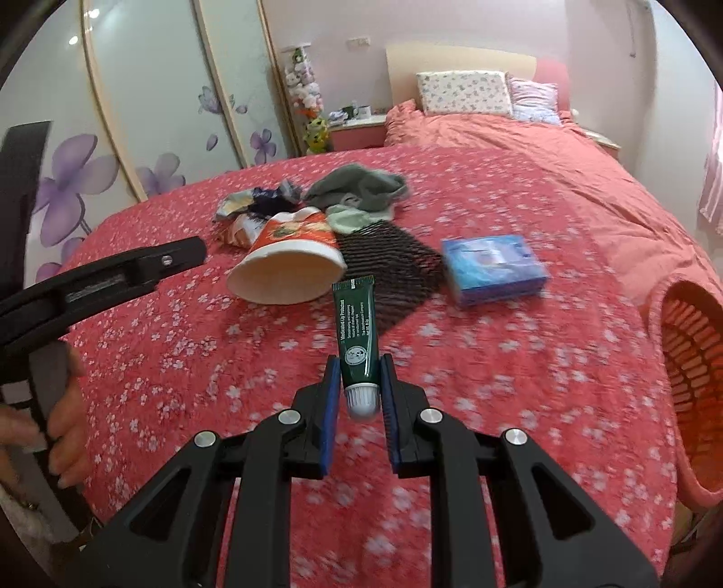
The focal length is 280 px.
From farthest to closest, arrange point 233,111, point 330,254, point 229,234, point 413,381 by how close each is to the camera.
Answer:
point 233,111 → point 229,234 → point 330,254 → point 413,381

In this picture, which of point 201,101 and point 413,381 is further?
point 201,101

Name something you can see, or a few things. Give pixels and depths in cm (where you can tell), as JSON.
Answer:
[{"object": "dark green tube", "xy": [355, 328], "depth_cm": 11.4}, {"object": "orange mesh basket", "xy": [692, 358]}, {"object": "black mesh mat", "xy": [389, 267]}, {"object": "blue tissue pack", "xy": [495, 267], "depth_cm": 17.1}, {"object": "red paper cup", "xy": [289, 267], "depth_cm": 17.3}]

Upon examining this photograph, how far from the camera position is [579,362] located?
0.438 feet

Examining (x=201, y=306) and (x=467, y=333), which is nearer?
(x=467, y=333)

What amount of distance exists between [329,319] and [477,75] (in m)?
2.080

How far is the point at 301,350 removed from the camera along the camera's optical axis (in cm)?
17.2

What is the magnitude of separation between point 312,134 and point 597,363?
217.7cm

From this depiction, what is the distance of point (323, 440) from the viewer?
0.069 m

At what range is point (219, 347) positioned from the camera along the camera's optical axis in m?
0.181

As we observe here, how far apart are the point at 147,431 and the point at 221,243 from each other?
21.3 cm

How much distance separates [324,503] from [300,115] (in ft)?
7.501

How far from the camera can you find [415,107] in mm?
1580

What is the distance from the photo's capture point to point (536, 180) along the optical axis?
0.973 feet

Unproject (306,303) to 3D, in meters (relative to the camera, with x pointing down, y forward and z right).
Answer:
(0.007, 0.199, -0.041)

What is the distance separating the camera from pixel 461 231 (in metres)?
0.233

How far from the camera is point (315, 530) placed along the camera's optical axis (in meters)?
0.097

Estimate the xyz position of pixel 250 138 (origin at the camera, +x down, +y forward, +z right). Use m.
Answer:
(-0.968, 1.439, -0.701)
